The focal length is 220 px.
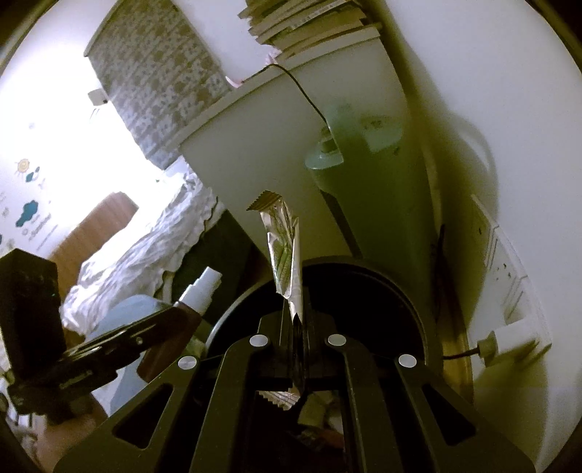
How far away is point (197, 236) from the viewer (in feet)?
2.874

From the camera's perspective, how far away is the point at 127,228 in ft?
6.446

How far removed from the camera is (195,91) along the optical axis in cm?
142.0

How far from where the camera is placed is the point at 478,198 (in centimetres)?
25.8

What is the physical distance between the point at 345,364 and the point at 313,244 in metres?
0.620

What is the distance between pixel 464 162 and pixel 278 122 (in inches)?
15.18

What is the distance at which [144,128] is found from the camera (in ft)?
5.500

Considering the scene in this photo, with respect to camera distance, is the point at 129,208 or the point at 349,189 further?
the point at 129,208

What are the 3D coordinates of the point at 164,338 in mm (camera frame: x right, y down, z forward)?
(-85, 63, 123)

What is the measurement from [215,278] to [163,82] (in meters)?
2.150

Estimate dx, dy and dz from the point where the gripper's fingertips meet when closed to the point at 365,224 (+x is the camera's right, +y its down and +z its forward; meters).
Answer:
(0.118, -0.067, 0.228)

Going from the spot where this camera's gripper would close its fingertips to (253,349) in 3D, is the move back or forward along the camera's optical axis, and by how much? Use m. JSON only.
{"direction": "back", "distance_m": 0.053}

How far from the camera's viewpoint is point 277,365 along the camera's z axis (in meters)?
0.074

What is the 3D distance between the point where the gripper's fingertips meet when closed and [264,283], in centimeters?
18.4

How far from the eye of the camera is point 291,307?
0.103m

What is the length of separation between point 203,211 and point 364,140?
86.6 centimetres

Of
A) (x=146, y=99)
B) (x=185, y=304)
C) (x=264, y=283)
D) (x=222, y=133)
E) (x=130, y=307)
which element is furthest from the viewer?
(x=146, y=99)

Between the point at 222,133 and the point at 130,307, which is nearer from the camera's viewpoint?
the point at 130,307

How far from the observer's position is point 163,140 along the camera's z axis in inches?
69.20

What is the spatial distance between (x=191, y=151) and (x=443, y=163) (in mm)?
621

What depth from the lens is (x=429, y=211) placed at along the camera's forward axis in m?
0.393

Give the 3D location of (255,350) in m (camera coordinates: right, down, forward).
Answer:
(-0.013, 0.039, 0.075)

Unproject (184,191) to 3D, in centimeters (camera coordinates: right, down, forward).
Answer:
(-82.4, -39.4, 155.2)

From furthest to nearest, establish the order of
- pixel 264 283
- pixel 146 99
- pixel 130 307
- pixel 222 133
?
pixel 146 99 → pixel 222 133 → pixel 130 307 → pixel 264 283

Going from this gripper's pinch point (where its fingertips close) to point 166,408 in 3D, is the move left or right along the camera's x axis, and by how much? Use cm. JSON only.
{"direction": "left", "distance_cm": 3.8}

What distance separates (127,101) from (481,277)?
9.047 ft

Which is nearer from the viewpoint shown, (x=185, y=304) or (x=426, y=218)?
(x=185, y=304)
